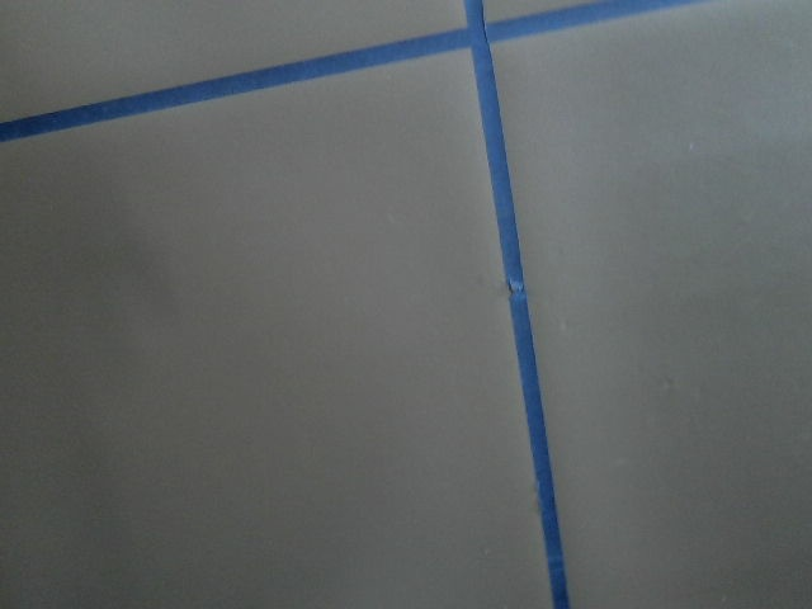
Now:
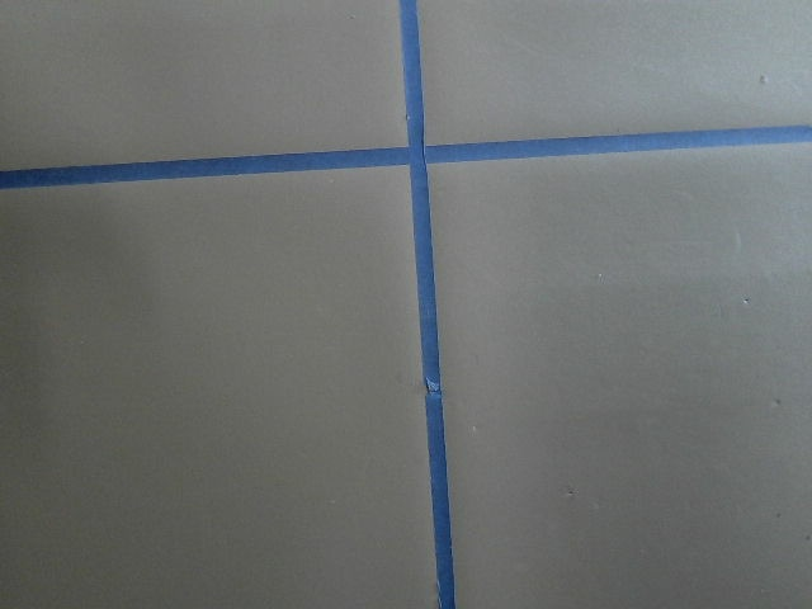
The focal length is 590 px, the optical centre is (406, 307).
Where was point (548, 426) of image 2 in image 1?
[643, 317]
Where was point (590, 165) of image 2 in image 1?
[674, 22]
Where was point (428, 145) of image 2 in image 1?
[489, 22]
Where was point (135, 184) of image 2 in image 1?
[187, 107]
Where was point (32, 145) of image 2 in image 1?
[79, 79]
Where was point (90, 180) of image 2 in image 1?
[142, 109]
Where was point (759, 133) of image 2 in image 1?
out of view
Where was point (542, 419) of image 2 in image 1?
[635, 309]
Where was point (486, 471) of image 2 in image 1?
[579, 368]
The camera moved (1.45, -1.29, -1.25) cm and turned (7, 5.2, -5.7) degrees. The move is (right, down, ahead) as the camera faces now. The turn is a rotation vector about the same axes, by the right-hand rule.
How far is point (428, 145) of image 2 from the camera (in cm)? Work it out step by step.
Same point in image 1: (489, 22)
Lens distortion: small
Without the rotation = (489, 22) rotated by (-7, -5.2, 5.7) degrees = (455, 115)
Shift in y = 115 - 145 = -30 px
Pixels from centre = 115 - 307 = -192 px
Depth = (focal length * move down - pixels from centre * move ahead) / shift = (590 * (-1.29) - (-192) * (-1.25)) / (-30) = (-761.1 - 240) / (-30) = -1001.1 / (-30) = 33.4 cm
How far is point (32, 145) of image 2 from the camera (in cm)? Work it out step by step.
Same point in image 1: (79, 79)
Lens distortion: small
Without the rotation = (79, 79) rotated by (-7, -5.2, 5.7) degrees = (43, 115)
Shift in y = 115 - 145 = -30 px
Pixels from centre = 115 - 307 = -192 px
Depth = (focal length * move down - pixels from centre * move ahead) / shift = (590 * (-1.29) - (-192) * (-1.25)) / (-30) = (-761.1 - 240) / (-30) = -1001.1 / (-30) = 33.4 cm
